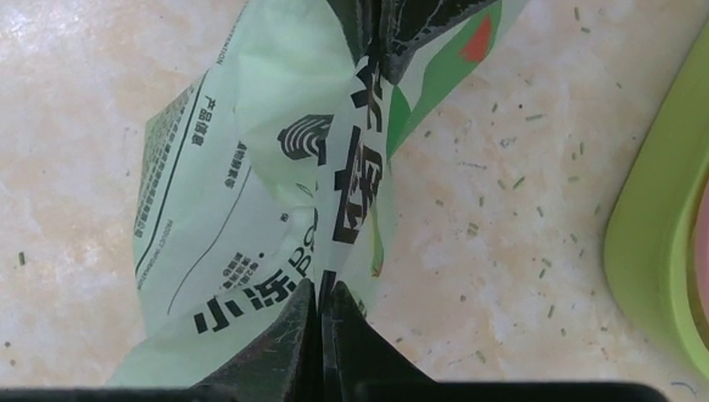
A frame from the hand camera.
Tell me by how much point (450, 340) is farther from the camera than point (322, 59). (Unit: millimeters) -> roughly 164 millimeters
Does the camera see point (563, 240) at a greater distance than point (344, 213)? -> yes
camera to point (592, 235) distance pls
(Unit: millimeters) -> roughly 309 millimeters
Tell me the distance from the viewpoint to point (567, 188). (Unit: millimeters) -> roughly 306 millimeters
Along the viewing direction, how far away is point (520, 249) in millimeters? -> roughly 299 millimeters
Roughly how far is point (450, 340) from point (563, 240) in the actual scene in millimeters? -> roughly 88 millimeters
